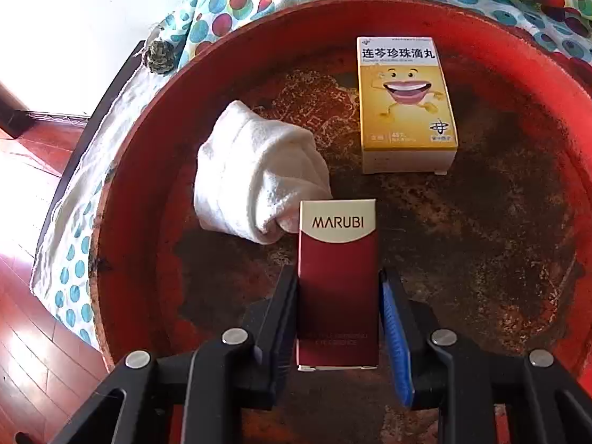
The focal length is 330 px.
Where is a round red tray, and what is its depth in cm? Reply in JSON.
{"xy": [528, 248], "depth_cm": 16.6}
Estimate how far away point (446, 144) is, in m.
0.162
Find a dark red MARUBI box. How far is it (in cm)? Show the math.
Position in the image: (339, 255)
Opposite edges: (298, 284), (378, 285)
Apparent span = sqrt((378 - 298)**2 + (285 - 284)**2) = 80 px
True span ~ 2.8 cm
Distance = focal length * true span / apparent span = 330 * 2.8 / 80 = 11.5 cm
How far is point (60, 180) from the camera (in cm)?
39.2
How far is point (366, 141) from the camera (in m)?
0.166
